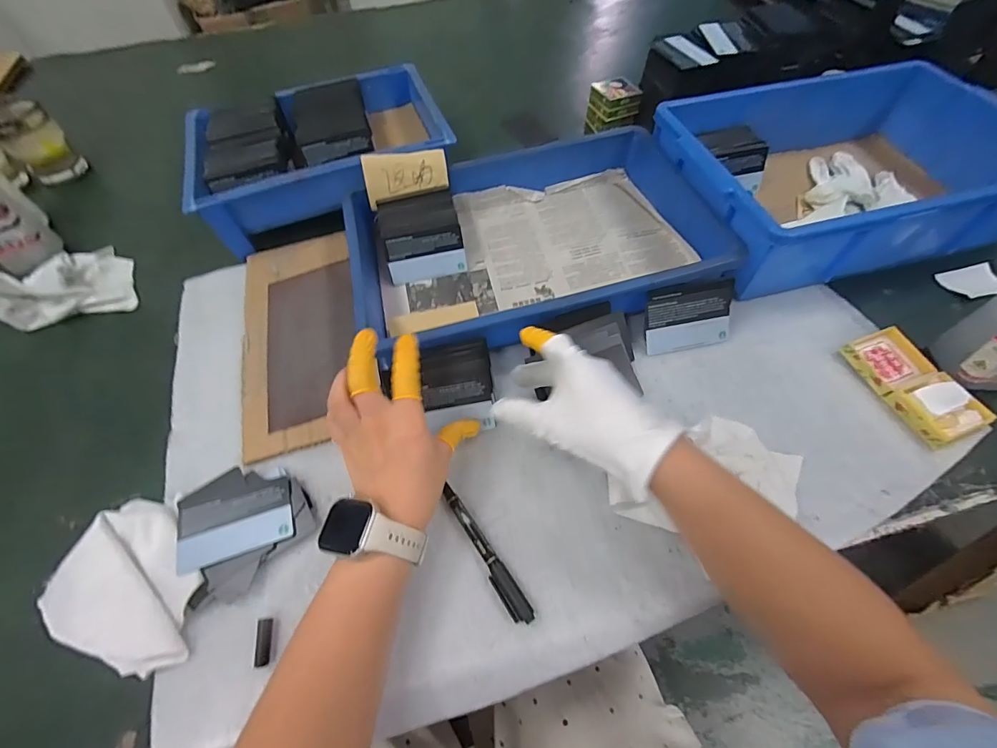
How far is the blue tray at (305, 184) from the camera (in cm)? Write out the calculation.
Edges: (182, 210), (423, 82)
Actual size ≈ 35.3 cm
Size in pixels = sqrt((423 - 182)^2 + (210 - 82)^2) = 273 px
Focal length ≈ 430 px
Distance from the camera = focal length * actual size / size in pixels = 430 * 35.3 / 273 = 55.6 cm
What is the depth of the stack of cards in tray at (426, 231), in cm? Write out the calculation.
Edges: (411, 196), (430, 279)
Actual size ≈ 9.8 cm
Size in pixels = sqrt((430 - 411)^2 + (279 - 196)^2) = 85 px
Distance from the camera = focal length * actual size / size in pixels = 430 * 9.8 / 85 = 49.6 cm
